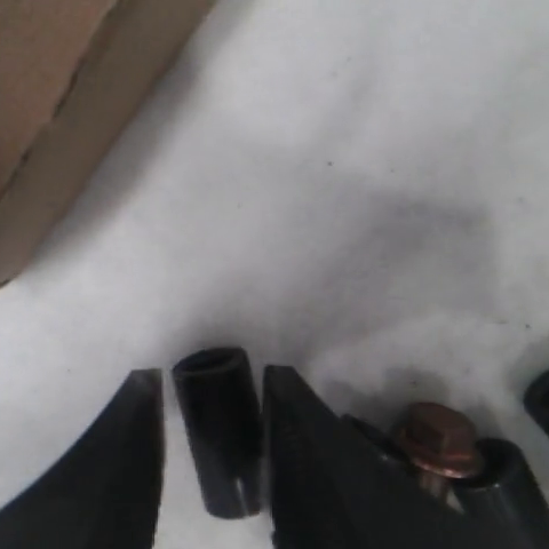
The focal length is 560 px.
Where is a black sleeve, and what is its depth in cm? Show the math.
Location: (221, 439)
Edge pixels: (206, 350), (242, 517)
Span in the image = √((242 - 206)² + (517 - 350)²) = 171 px
Real span ≈ 3.6 cm
Distance from the camera = focal length · real span / span in the image = 560 · 3.6 / 171 = 11.8 cm
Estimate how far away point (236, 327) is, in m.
0.146
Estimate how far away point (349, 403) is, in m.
0.147
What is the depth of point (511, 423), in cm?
15.0
